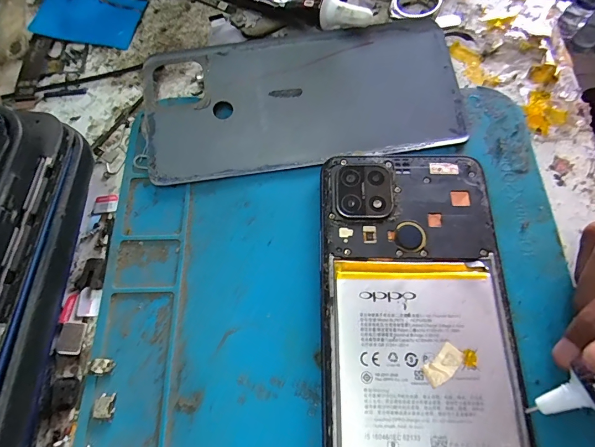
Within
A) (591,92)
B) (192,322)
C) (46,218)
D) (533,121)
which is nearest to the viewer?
(46,218)

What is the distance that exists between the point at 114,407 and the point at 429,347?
4.85 inches

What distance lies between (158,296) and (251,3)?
0.548ft

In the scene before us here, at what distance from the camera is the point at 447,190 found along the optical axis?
0.15 meters

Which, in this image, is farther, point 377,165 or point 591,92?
point 591,92

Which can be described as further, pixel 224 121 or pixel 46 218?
pixel 224 121

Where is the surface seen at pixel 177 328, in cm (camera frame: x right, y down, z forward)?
(-4.9, 4.3, 14.0)

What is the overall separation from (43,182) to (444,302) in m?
0.16

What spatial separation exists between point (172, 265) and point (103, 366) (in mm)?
46

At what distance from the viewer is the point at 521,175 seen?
15.9 centimetres

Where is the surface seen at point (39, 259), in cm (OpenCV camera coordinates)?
(-8.9, 1.3, 11.7)

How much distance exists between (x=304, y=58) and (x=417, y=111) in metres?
0.07

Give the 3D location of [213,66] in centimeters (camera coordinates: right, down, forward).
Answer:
(-4.4, -8.2, 17.6)

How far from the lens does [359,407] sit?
12.3 centimetres

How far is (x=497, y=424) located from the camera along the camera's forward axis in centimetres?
11.9

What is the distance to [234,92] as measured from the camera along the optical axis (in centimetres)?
17.4

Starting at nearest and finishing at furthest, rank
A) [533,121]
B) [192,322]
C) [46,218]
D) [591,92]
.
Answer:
[46,218]
[192,322]
[533,121]
[591,92]

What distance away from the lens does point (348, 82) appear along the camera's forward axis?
0.18 m

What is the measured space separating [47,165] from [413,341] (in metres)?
0.15

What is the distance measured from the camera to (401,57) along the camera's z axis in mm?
179

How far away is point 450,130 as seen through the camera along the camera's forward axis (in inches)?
6.62

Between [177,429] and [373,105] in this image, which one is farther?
[373,105]

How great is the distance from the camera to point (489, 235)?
5.67 inches
